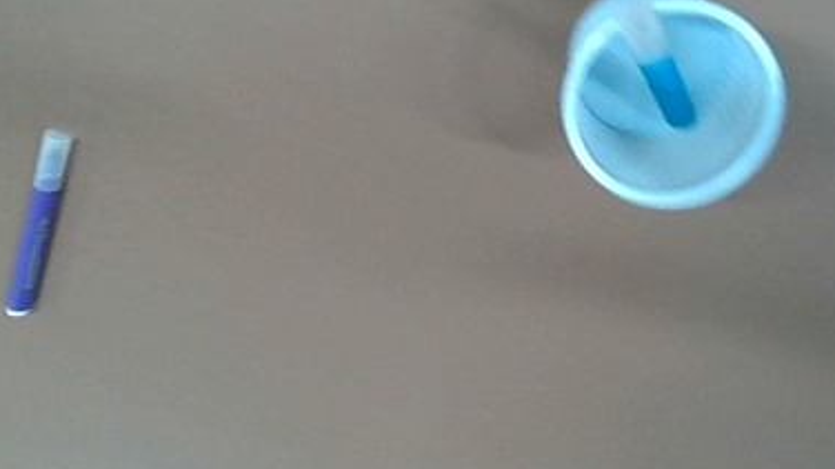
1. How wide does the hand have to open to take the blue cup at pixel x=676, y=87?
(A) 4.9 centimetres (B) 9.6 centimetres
B
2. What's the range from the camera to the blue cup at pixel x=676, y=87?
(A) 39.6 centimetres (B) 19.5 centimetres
A
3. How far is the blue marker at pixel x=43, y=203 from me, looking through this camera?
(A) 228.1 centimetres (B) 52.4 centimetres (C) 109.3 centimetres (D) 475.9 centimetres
B
